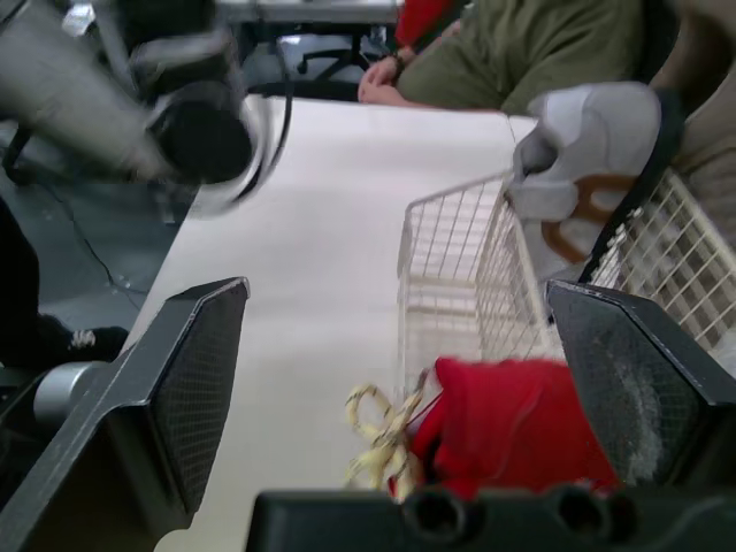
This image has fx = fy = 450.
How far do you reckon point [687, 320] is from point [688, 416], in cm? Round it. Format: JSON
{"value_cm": 20}

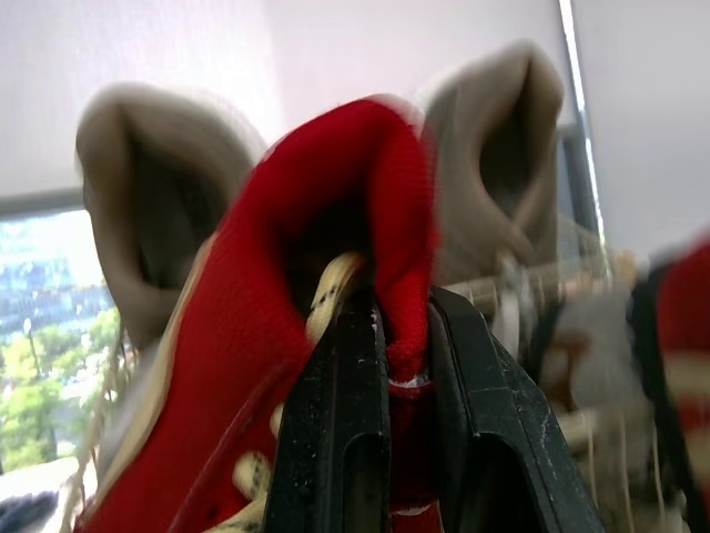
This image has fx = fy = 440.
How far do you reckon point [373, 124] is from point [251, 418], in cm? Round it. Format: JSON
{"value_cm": 6}

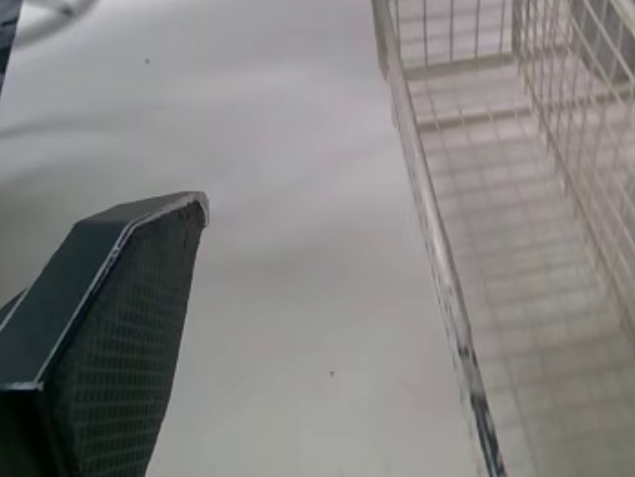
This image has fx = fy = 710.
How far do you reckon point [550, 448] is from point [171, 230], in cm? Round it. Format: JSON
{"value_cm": 19}

